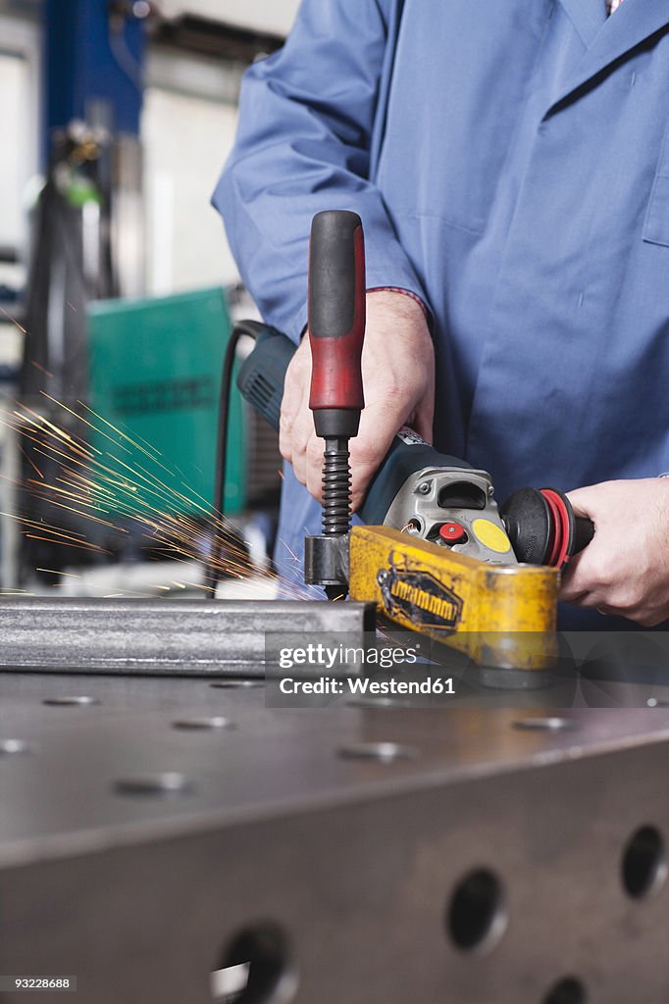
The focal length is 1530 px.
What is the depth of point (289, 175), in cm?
120.3
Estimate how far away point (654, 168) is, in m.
1.09
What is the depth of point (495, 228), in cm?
115.0
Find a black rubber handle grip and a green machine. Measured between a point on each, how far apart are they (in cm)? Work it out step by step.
Black rubber handle grip: at (336, 310), depth ≈ 96.3 cm
Green machine: at (162, 402), depth ≈ 270.9 cm
Difference in the image plane ≈ 31.1 cm
Depth difference = 270.9 - 96.3 = 174.6 cm
Straight-line distance = sqrt(difference in the image plane^2 + depth difference^2) = sqrt(31.1^2 + 174.6^2) = 177.3 cm
